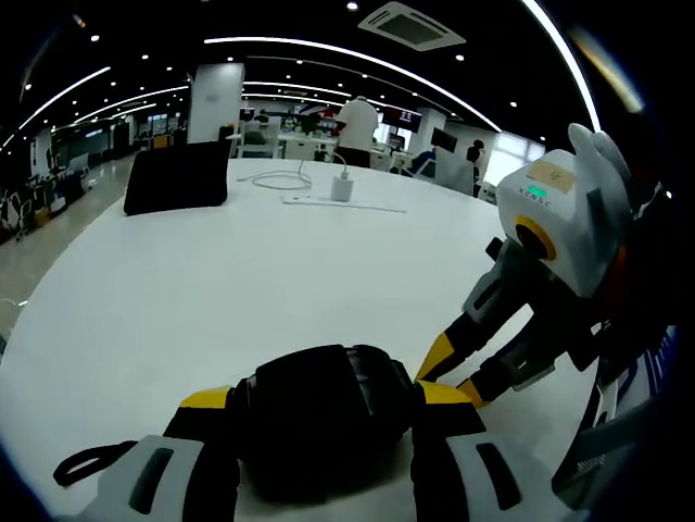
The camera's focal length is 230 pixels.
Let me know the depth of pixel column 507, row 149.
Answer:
That's 386.4 cm.
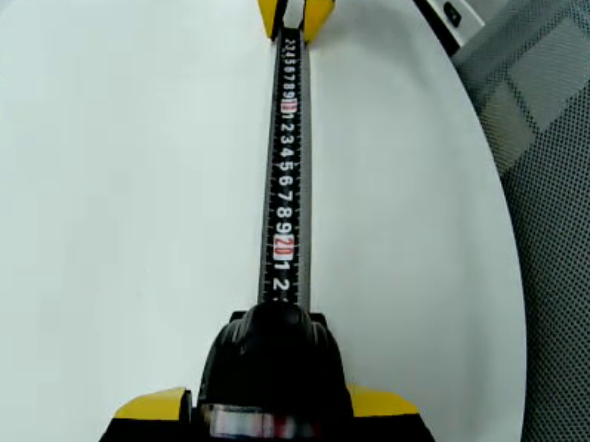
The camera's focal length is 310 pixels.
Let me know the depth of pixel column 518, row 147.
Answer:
That's 22.1 cm.
